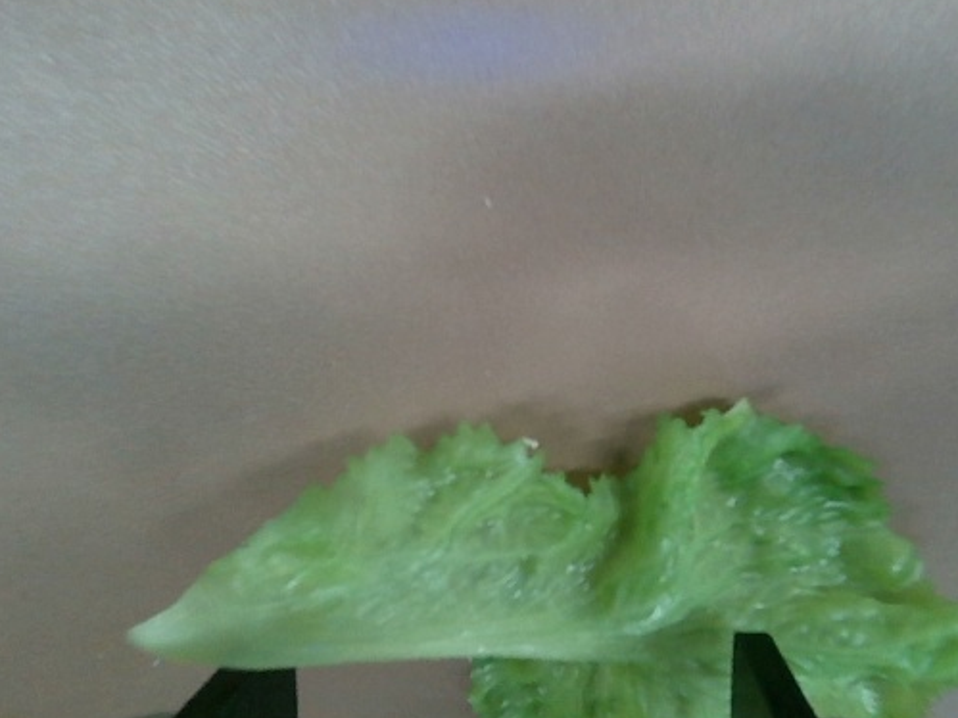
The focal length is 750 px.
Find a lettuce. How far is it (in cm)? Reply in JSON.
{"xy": [584, 576], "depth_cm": 14.2}
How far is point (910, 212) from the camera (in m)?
0.146
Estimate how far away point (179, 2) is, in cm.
12.6
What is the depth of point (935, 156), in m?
0.143
